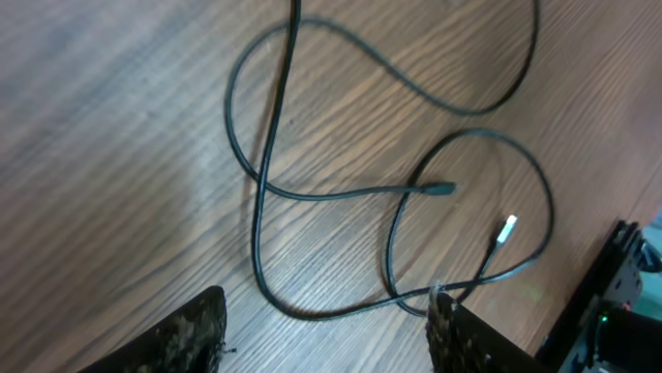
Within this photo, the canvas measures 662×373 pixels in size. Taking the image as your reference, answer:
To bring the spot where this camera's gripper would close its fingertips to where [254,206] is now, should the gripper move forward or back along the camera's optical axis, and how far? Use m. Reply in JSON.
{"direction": "forward", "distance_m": 0.124}

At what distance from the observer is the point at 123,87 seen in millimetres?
183

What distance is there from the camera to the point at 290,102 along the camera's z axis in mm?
227

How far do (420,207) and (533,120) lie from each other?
17.3 centimetres

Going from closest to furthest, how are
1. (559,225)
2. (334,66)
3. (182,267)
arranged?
1. (182,267)
2. (334,66)
3. (559,225)

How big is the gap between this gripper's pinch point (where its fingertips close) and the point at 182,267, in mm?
141

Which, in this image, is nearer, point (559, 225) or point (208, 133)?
point (208, 133)

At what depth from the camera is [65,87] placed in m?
0.171

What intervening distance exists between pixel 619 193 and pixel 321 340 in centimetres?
45.3

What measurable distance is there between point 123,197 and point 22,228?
0.046 meters

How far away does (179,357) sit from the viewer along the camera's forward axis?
0.068 m

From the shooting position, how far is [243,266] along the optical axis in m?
0.221

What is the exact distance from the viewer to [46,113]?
168 millimetres

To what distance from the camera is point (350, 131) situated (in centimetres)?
25.0

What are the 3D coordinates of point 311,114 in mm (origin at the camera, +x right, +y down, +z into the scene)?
(-14, -51, 235)

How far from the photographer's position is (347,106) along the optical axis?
24.8cm

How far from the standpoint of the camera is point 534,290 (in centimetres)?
37.4

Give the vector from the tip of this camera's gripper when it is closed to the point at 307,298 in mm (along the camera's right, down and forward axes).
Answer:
(-17, 47, 149)

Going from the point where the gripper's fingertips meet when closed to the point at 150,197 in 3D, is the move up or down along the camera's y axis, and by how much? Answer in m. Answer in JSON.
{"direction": "up", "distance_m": 0.028}

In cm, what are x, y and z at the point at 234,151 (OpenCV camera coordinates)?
(-6.2, -2.2, 21.2)

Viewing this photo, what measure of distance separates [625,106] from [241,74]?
0.500m

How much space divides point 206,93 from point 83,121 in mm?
65

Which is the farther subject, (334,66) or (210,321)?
(334,66)

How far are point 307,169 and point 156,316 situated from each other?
131 mm

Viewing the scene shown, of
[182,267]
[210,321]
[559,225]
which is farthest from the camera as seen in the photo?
[559,225]

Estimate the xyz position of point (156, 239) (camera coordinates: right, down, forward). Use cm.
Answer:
(-10.3, 3.1, 19.6)

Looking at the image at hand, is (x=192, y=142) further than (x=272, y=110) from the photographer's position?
No
